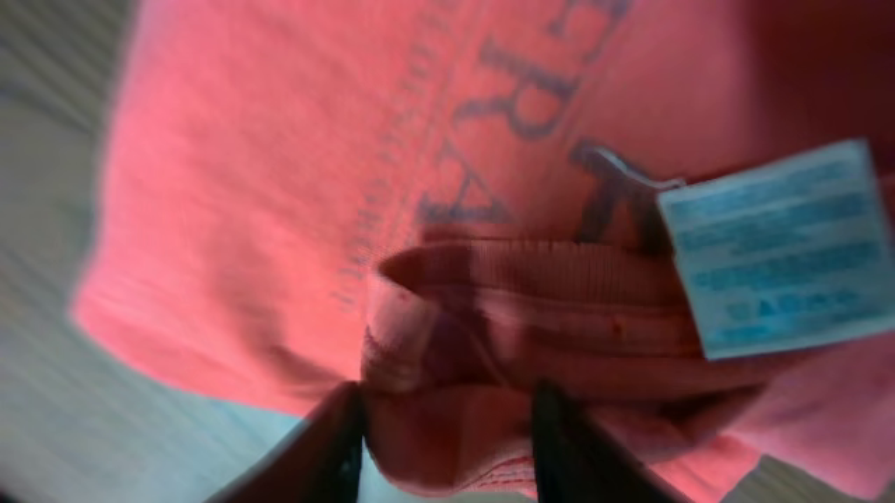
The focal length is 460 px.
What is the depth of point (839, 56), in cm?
8.2
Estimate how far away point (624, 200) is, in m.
0.098
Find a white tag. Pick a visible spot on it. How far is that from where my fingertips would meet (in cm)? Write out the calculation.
Where the fingertips would meet: pixel (442, 416), depth ≈ 9.5 cm
White tag: pixel (778, 228), depth ≈ 8.6 cm
Forward = object depth − fingertip depth = 8.6 − 9.5 = -0.9 cm
Right of the fingertips ≈ 6.4 cm
Down from the fingertips ≈ -3.9 cm
Straight-line distance = √(forward² + right² + down²) = √((-0.9)² + 6.4² + (-3.9)²) = 7.5 cm
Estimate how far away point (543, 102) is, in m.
0.093
